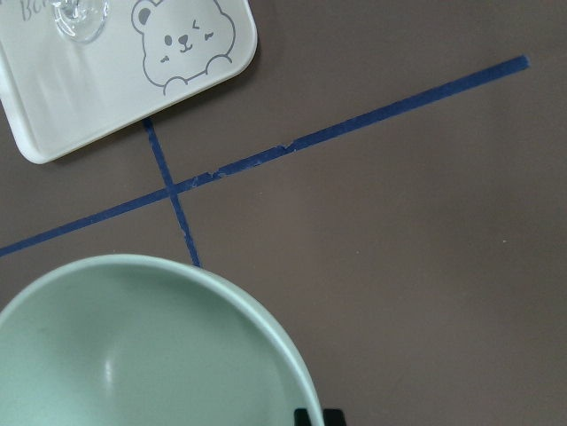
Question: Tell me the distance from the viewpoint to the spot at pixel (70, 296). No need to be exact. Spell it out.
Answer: One hundred eighty millimetres.

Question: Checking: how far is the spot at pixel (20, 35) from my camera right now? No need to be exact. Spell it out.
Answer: Four hundred forty-five millimetres.

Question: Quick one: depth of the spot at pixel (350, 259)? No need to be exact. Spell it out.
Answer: Three hundred sixty-four millimetres.

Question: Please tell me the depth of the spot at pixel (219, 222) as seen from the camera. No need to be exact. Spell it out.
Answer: Four hundred four millimetres.

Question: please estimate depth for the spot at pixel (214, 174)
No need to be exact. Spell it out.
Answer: Three hundred ninety-five millimetres.

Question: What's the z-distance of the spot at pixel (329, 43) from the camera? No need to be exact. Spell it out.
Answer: Three hundred thirty-seven millimetres.

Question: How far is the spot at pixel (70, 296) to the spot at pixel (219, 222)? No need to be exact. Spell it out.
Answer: Two hundred twenty-seven millimetres.

